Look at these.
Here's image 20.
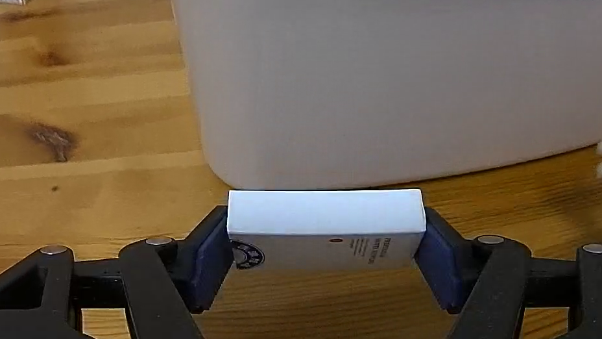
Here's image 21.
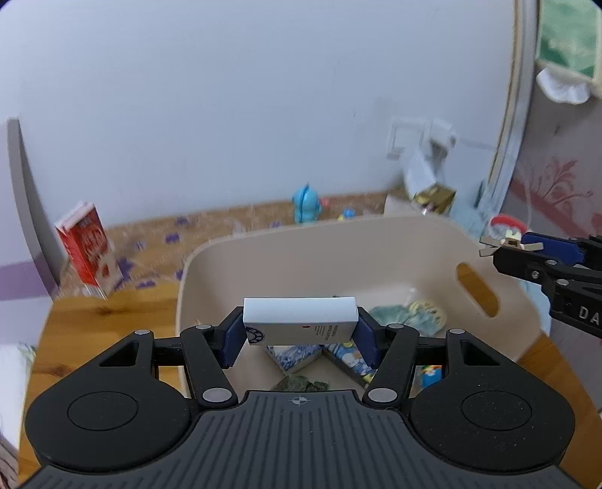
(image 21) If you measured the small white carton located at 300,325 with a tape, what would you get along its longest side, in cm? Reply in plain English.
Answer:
About 5.4cm.
